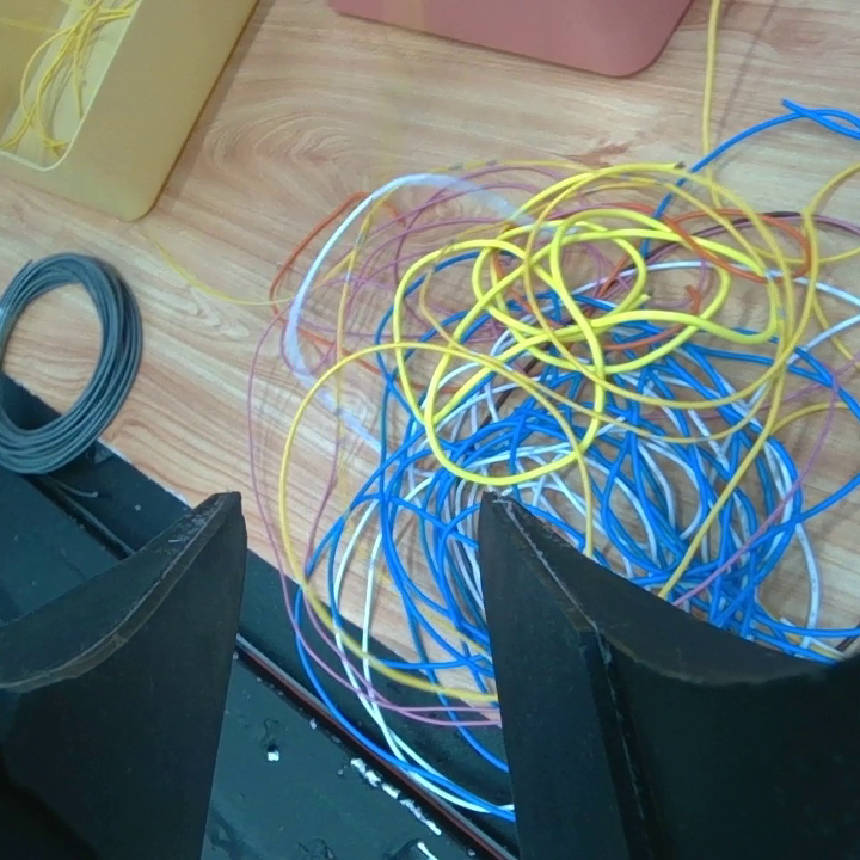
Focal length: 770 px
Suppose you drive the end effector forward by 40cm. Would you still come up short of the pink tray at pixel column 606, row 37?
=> No
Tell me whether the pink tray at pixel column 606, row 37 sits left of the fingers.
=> No
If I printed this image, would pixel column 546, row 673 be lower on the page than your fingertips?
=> Yes
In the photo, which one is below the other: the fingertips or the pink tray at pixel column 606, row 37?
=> The fingertips
